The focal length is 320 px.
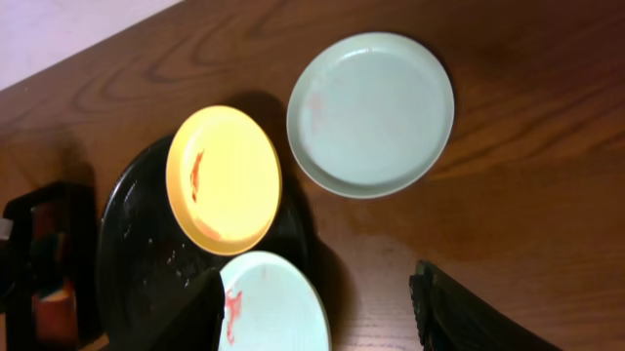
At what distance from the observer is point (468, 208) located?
12.45 inches

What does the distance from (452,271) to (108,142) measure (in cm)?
55.3

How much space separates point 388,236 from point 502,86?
0.192 meters

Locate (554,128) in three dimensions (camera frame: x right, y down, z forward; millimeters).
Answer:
(230, -43, 295)

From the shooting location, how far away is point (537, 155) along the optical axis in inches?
11.73

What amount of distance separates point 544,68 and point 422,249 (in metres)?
0.212

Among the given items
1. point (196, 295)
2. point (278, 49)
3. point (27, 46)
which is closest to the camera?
point (196, 295)

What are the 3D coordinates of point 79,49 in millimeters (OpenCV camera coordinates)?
(-431, -234, 587)

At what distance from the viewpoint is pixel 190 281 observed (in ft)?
1.439

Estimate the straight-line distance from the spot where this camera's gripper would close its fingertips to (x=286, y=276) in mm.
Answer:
279

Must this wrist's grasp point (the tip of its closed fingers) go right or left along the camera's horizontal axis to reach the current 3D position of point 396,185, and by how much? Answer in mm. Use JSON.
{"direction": "right", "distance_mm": 92}

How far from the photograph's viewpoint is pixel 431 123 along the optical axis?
333 mm

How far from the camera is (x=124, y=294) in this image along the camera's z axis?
18.97 inches

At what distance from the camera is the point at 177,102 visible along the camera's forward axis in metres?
0.484

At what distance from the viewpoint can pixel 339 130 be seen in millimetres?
372

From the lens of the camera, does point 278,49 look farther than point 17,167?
No

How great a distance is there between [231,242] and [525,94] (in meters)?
0.367

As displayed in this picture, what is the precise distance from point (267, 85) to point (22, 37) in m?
0.471

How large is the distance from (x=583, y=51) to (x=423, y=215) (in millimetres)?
213

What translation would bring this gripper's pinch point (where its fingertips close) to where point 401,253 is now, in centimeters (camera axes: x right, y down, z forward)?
(9.8, 5.0, 24.2)

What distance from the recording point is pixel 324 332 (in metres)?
0.311

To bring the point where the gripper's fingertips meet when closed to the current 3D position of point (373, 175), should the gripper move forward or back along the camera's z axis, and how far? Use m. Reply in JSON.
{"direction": "forward", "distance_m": 0.257}

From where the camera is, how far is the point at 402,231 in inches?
13.33

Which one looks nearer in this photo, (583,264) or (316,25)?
(583,264)

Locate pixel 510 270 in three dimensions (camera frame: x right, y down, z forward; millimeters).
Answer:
(190, 91, 297)

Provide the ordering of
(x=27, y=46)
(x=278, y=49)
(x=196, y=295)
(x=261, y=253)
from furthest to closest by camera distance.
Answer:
(x=27, y=46)
(x=278, y=49)
(x=261, y=253)
(x=196, y=295)

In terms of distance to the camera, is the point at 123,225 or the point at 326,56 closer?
the point at 326,56
